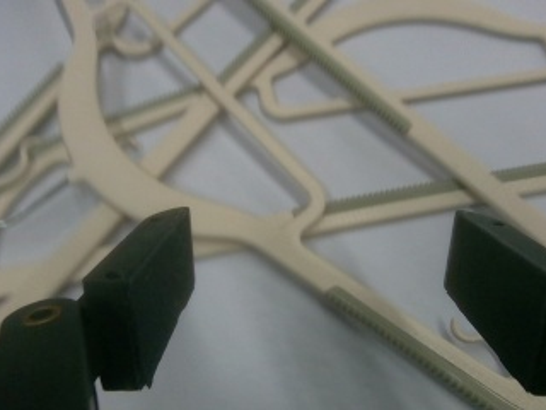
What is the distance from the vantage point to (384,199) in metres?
0.156

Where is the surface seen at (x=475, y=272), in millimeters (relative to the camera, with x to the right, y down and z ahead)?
(47, 16, 84)

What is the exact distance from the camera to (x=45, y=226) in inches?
6.22

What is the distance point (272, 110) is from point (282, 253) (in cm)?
7.0

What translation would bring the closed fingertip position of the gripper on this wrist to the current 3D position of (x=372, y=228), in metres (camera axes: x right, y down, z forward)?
(0.028, 0.003, 0.040)

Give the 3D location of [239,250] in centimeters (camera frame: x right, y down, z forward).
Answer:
(-1.3, 1.8, 15.0)

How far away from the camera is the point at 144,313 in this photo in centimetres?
7.0

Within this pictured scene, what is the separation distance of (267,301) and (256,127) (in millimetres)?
80

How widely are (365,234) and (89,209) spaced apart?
0.383 feet

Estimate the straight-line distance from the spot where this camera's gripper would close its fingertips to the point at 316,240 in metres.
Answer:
0.040

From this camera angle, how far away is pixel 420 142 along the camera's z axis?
168 millimetres

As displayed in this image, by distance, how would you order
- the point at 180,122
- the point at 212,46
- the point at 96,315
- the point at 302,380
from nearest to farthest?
the point at 96,315
the point at 302,380
the point at 180,122
the point at 212,46

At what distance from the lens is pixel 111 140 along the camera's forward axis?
0.561 ft

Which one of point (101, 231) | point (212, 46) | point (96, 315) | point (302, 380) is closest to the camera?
point (96, 315)

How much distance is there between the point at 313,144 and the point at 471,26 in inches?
4.52

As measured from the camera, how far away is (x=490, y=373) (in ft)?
0.419

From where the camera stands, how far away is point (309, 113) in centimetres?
17.6

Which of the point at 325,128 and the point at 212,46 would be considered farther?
the point at 212,46

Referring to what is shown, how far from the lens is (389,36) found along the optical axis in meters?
0.195

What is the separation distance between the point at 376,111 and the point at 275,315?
0.105m

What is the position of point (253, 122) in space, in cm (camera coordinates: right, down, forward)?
(-0.9, -3.9, 17.4)

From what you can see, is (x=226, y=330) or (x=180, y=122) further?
(x=180, y=122)

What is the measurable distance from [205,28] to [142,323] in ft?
0.587

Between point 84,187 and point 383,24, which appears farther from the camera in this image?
point 383,24

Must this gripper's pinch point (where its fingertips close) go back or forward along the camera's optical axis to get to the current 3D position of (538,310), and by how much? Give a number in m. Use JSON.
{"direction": "back", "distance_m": 0.046}

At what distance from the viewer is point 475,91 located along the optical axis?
178 millimetres

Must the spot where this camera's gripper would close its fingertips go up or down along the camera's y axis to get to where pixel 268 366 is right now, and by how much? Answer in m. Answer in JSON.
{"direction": "down", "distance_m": 0.051}
